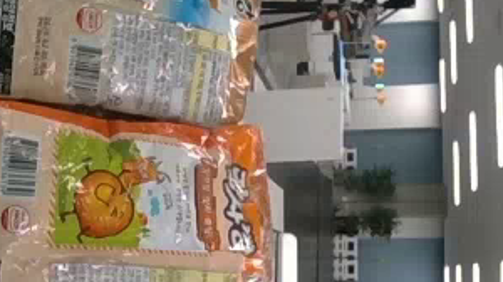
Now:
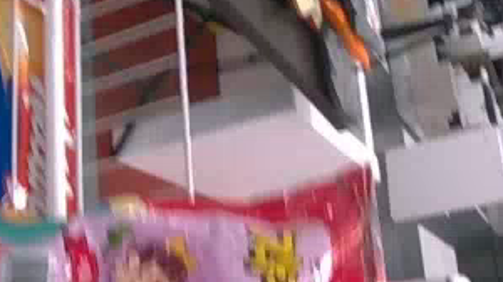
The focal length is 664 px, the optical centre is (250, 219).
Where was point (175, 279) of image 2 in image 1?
out of view
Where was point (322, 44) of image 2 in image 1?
hidden
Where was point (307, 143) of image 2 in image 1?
hidden
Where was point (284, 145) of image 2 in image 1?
hidden
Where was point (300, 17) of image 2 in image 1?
hidden
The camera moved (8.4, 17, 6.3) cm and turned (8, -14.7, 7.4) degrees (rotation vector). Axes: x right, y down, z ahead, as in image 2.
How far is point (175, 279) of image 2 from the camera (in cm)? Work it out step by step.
Match in image 1: out of view, so can't triangulate
Depth ~ 29.4 cm
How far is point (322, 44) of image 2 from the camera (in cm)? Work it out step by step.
Match in image 1: hidden, so can't triangulate
Depth ~ 150.9 cm
